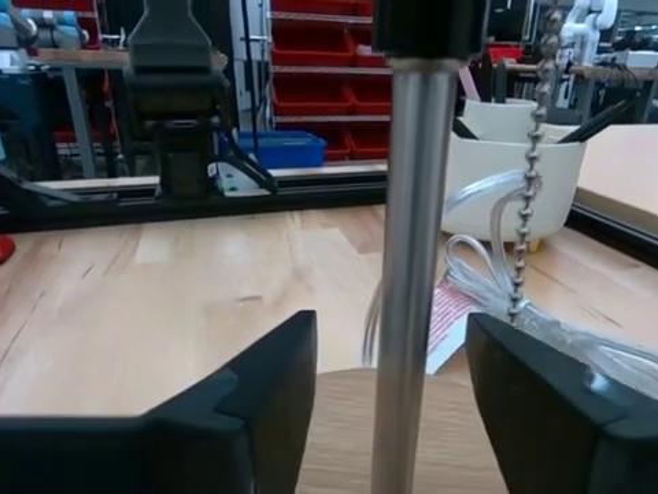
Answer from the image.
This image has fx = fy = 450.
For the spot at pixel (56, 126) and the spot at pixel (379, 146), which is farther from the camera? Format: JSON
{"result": "spot at pixel (379, 146)"}
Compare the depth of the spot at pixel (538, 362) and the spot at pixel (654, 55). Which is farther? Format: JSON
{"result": "spot at pixel (654, 55)"}
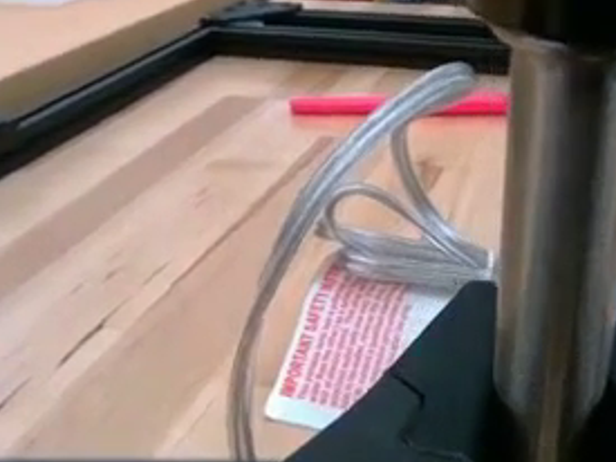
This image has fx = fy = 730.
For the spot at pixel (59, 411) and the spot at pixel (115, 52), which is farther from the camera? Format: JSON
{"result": "spot at pixel (115, 52)"}
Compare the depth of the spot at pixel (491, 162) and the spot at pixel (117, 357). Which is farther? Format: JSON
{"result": "spot at pixel (491, 162)"}
